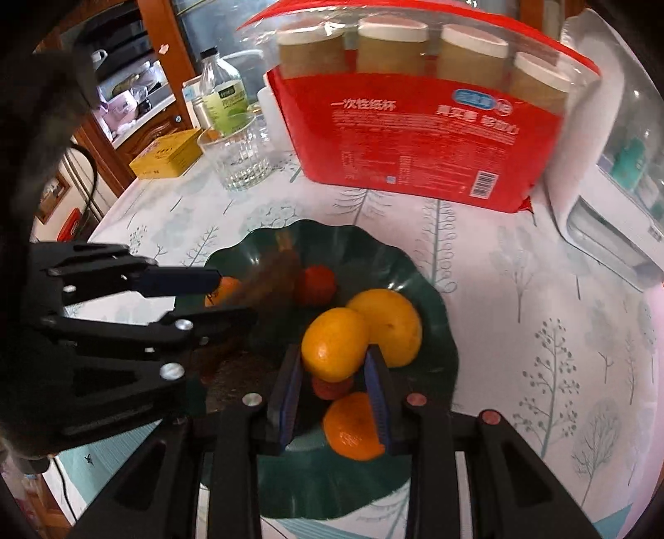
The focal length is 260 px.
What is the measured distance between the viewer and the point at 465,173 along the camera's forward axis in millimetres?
211

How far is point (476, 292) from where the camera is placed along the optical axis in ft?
0.662

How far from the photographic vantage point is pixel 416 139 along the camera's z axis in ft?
0.637

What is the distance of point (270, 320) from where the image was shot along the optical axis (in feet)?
0.588

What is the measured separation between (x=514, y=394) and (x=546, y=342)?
2.43 inches

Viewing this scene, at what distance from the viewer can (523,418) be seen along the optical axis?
0.142 metres

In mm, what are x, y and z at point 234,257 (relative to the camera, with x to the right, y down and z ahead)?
(-92, -26, 225)

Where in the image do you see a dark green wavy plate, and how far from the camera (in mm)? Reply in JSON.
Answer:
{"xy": [437, 338], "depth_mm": 166}

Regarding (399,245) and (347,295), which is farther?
(399,245)

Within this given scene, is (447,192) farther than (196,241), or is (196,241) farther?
(196,241)

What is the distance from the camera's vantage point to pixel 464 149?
18.5 cm

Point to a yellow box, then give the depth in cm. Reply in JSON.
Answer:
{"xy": [166, 155], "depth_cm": 33.7}

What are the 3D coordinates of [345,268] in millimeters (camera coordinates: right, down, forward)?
(11, -14, 215)

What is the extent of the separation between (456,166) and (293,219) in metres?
0.180

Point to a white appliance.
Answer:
[614,199]

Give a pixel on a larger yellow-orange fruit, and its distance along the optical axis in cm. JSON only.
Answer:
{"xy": [390, 324], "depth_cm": 14.5}

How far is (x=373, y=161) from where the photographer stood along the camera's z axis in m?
0.235

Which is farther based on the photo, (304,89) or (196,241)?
(196,241)

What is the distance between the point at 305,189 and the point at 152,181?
1.179 ft

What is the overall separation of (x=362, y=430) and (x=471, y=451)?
7.8cm

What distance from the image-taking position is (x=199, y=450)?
6.1 cm

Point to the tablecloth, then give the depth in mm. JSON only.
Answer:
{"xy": [540, 332], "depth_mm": 173}

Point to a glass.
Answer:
(239, 153)
